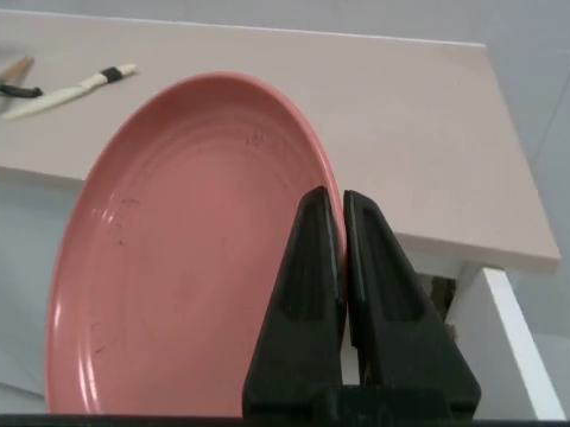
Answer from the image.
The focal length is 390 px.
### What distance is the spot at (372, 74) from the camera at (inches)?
around 25 in

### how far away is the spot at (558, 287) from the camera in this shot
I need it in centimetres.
around 98 cm

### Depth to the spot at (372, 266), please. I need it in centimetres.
around 10 cm

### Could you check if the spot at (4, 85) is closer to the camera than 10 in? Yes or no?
no

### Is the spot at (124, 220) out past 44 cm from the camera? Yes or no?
no

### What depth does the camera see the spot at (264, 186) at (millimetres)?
around 164 mm

